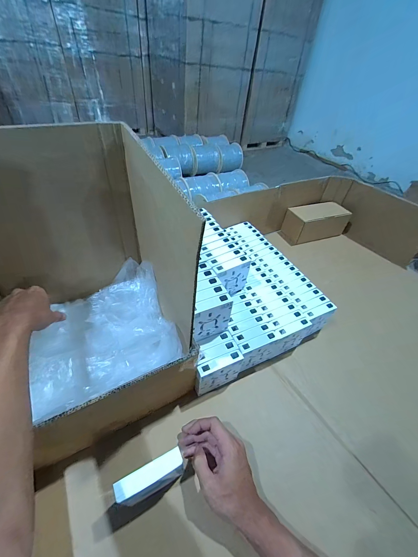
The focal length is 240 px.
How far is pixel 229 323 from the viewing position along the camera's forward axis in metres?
0.473

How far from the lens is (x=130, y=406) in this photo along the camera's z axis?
0.401 m

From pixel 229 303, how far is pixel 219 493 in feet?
0.846

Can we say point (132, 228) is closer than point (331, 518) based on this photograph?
No

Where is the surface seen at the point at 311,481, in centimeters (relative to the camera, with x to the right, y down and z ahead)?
(16.2, 32.3, 37.9)

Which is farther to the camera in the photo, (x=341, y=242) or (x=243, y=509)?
(x=341, y=242)

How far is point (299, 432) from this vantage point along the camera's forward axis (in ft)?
1.411

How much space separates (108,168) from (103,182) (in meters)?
0.027

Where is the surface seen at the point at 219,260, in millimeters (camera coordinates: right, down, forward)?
(21, -36, 478)

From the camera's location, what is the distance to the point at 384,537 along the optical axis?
332mm

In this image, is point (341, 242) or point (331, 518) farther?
point (341, 242)

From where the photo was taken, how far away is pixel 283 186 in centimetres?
73.6

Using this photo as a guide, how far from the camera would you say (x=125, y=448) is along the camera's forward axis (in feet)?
1.268

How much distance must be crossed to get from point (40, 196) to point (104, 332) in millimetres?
251

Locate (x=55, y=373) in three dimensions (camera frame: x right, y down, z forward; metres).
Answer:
(-0.245, 0.152, 0.380)

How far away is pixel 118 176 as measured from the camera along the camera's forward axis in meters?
0.420

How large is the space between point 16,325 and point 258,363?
1.391ft

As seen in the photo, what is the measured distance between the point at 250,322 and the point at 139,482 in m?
0.301

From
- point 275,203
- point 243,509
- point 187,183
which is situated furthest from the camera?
point 187,183

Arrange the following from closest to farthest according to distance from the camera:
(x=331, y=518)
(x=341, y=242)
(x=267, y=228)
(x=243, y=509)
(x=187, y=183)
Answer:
1. (x=243, y=509)
2. (x=331, y=518)
3. (x=341, y=242)
4. (x=267, y=228)
5. (x=187, y=183)

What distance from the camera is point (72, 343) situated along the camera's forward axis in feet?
1.391

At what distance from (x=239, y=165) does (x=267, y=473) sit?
281.2 centimetres

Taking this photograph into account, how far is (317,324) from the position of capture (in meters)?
0.549
